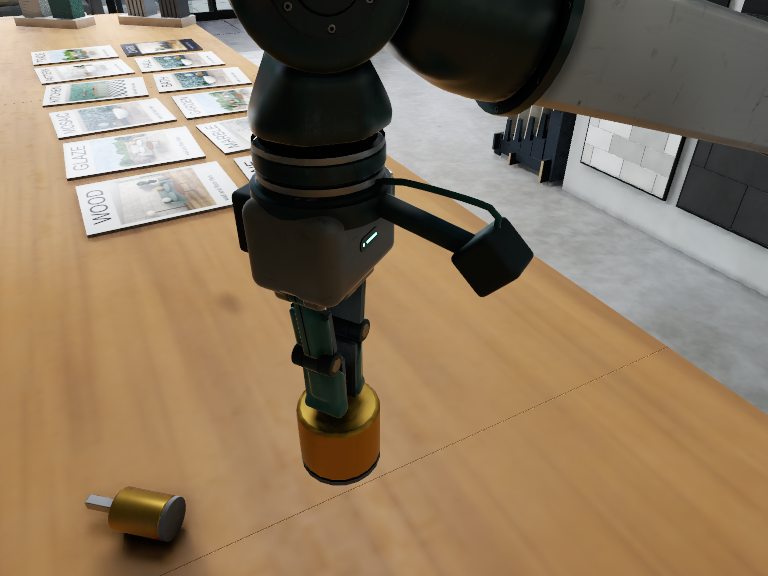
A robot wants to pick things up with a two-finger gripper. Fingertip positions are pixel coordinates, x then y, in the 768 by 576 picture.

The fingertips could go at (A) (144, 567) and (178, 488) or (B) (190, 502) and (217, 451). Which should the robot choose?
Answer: A

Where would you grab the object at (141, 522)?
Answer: [[135, 574], [164, 480]]

